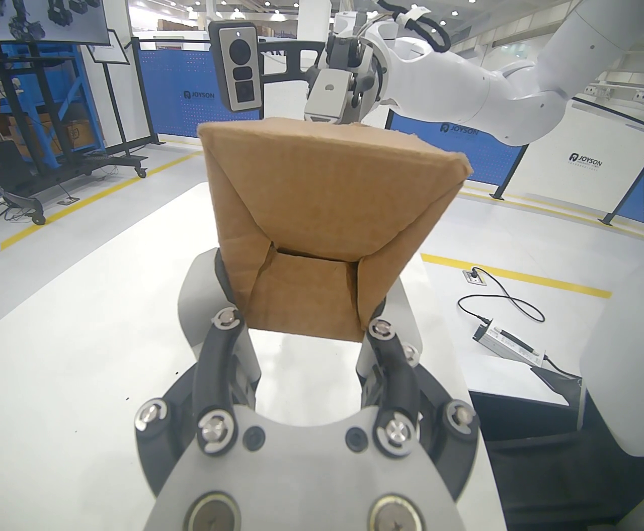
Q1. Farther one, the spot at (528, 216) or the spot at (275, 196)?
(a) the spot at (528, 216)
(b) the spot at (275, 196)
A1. (a) the spot at (528, 216)

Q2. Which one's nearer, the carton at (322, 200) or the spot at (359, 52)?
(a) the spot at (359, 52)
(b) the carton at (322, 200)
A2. (b) the carton at (322, 200)

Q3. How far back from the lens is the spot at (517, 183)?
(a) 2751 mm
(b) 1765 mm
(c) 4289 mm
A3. (a) 2751 mm

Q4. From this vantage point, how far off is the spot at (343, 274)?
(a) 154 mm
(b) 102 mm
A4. (b) 102 mm

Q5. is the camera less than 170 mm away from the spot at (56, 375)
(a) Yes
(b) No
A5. (b) No

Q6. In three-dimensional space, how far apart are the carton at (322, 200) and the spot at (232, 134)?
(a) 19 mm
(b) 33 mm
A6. (b) 33 mm

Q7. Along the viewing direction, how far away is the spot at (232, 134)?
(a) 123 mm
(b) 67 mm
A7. (b) 67 mm

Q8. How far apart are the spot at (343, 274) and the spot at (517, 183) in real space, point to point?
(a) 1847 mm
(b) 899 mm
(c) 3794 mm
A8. (c) 3794 mm

